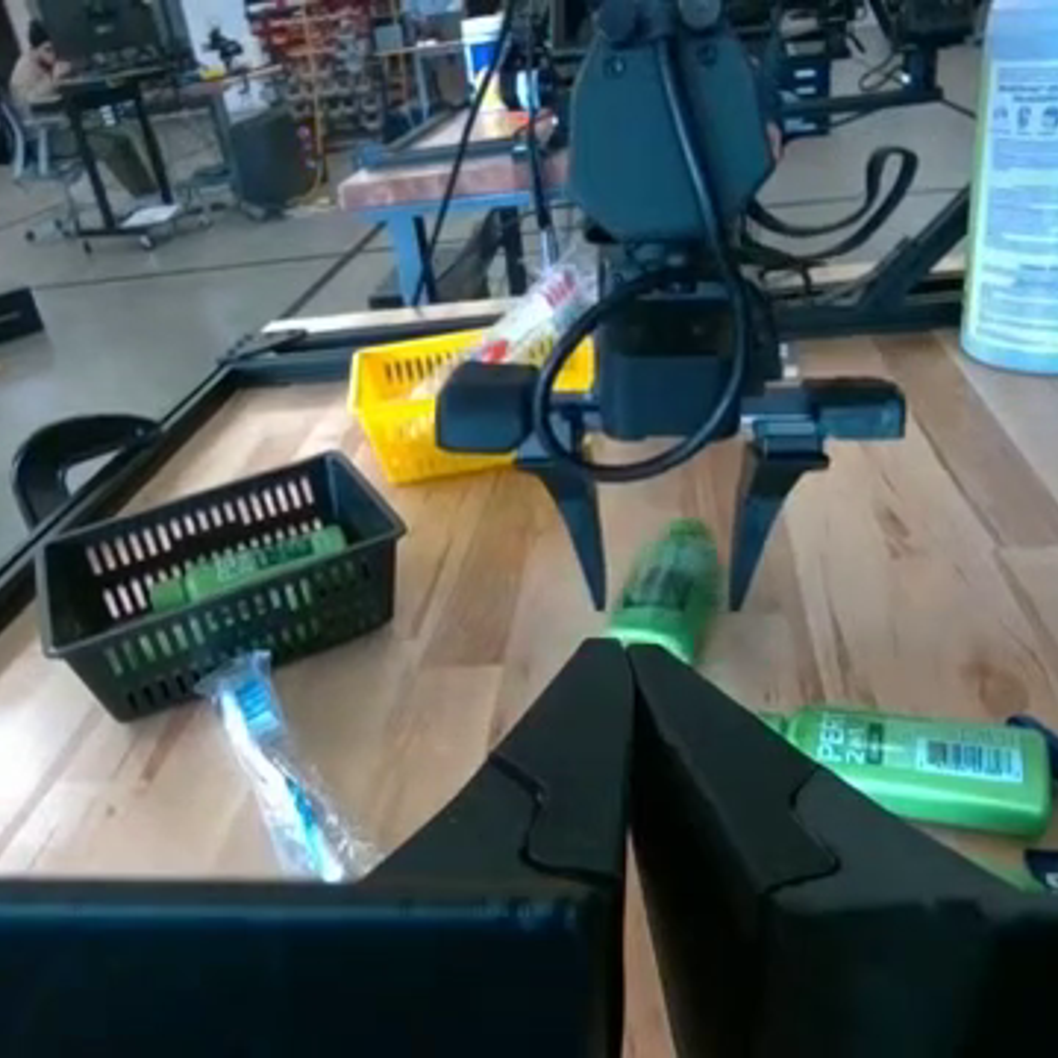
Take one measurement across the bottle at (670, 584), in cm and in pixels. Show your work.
Physical span ≈ 4.0 cm
Edge pixels: (634, 569), (718, 605)
Apparent span = √((718 - 634)² + (605 - 569)²) = 91 px
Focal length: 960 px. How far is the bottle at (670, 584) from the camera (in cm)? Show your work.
Depth = focal length × physical span / apparent span = 960 × 4.0 / 91 = 42.2 cm
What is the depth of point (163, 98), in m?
4.915
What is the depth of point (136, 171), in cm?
513.5
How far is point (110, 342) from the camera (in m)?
4.003
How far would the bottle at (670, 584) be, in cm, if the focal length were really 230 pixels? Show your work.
Depth = focal length × physical span / apparent span = 230 × 4.0 / 91 = 10.1 cm
